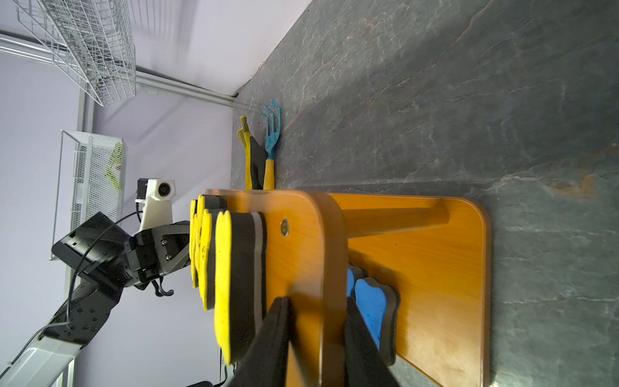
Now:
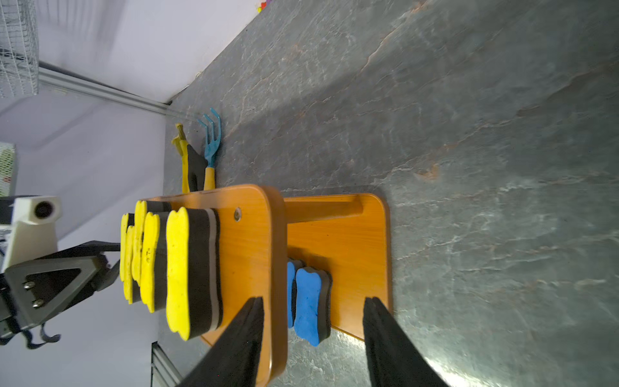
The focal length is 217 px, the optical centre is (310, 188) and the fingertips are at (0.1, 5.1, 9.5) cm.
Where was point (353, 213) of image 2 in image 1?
[435, 223]
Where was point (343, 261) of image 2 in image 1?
[416, 280]
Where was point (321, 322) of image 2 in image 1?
[385, 347]
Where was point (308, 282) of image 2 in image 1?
[369, 297]
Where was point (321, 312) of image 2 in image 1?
[385, 335]
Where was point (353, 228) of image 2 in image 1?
[433, 242]
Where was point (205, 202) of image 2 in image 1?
[254, 205]
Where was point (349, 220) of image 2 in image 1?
[429, 232]
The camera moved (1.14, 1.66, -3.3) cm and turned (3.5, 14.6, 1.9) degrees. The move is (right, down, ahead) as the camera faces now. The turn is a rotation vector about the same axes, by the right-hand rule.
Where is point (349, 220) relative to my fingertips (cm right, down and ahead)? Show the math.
Match in image 1: (429, 232)
Lens distortion: small
With the camera's turn undone = (429, 232) rotated by (-3.5, -14.6, -1.9) degrees = (367, 238)
Parallax in x = 367 - 349 = 18 px
Pixels from centre = 367 - 310 = 57 px
Depth = (focal length * move right - pixels from centre * move ahead) / parallax = (217 * 1.14 - 57 * (-3.3)) / 18 = (247.38 - (-188.1)) / 18 = 435.48 / 18 = 24.2 cm
Right of the camera ~ 4.3 cm
Down from the camera ~ 3.4 cm
From the fingertips = (right, down, depth) - fingertips = (4.3, 3.4, 24.2) - (0.1, 5.1, 9.5) = (4.2, -1.7, 14.7) cm
Is that point where the fingertips would close? no
